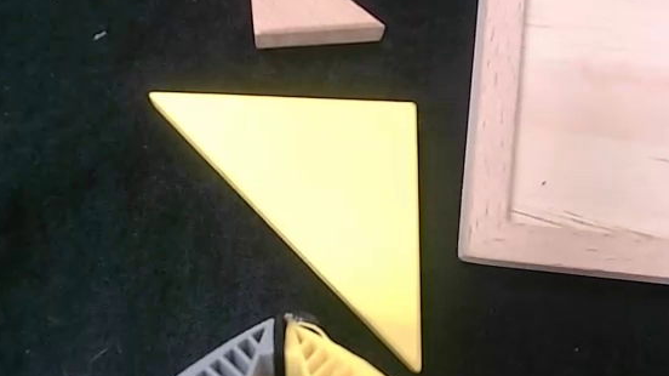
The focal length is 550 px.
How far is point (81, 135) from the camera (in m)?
0.143
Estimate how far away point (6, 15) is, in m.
0.147
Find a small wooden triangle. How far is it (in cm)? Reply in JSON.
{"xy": [303, 11], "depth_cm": 14.8}
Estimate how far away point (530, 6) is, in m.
0.148
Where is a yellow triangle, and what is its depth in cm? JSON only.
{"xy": [321, 199], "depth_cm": 14.1}
